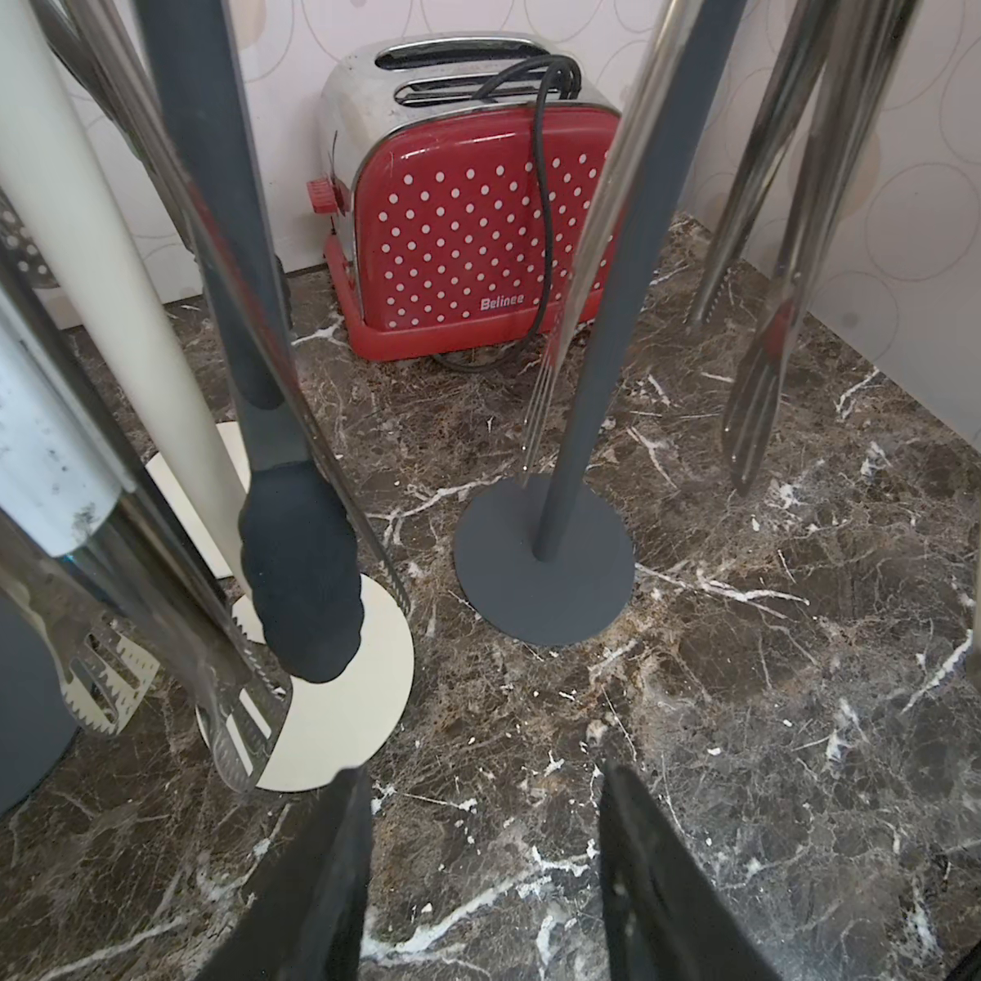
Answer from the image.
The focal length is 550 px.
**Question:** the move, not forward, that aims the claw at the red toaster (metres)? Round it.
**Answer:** It needs 0.04 m to the left and 0.09 m up.

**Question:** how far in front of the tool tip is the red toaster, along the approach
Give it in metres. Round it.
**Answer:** The red toaster is 0.40 m ahead.

